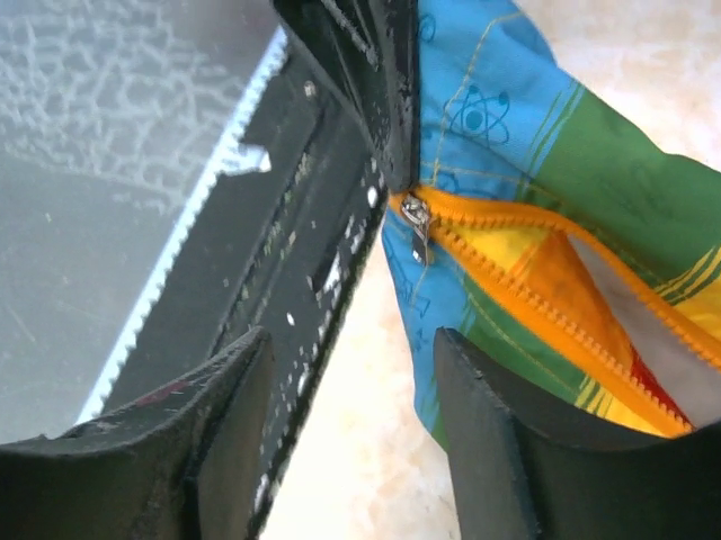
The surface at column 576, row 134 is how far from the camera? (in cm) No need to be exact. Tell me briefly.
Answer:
Estimated at 12 cm.
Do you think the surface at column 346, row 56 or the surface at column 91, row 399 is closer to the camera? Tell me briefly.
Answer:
The surface at column 346, row 56.
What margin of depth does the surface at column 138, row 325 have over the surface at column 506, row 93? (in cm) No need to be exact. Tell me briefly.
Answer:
The gap is 19 cm.
